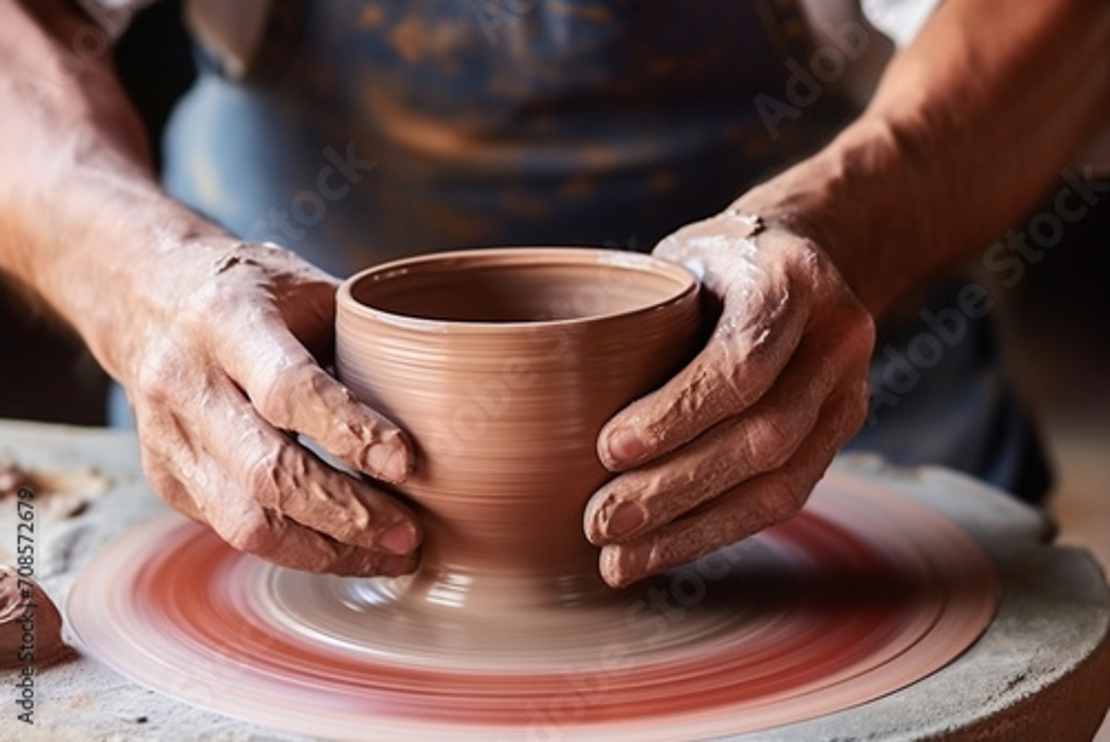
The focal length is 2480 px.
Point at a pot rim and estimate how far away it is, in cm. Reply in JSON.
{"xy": [518, 258], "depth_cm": 93.9}
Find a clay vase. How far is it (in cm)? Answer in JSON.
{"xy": [509, 400], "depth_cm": 84.4}
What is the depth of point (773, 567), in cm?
94.1
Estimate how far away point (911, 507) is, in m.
1.012
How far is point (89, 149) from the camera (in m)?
1.072
